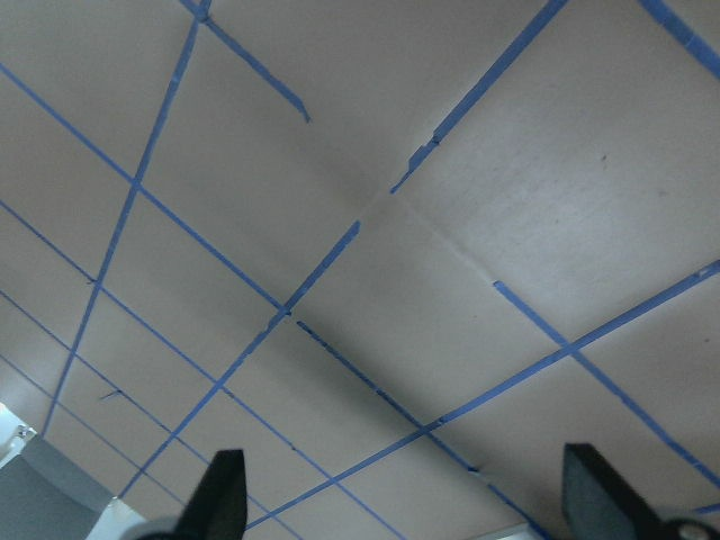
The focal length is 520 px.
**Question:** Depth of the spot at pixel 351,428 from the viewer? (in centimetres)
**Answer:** roughly 73.9cm

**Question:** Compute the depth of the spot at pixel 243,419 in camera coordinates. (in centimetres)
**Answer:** roughly 84.2cm

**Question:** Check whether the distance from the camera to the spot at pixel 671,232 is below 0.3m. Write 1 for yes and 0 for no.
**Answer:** 0

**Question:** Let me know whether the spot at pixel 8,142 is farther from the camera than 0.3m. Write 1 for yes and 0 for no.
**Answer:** 1

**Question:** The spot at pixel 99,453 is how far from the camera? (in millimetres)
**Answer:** roughly 1175mm

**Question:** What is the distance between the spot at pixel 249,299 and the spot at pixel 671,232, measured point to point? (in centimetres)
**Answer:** roughly 48.0cm

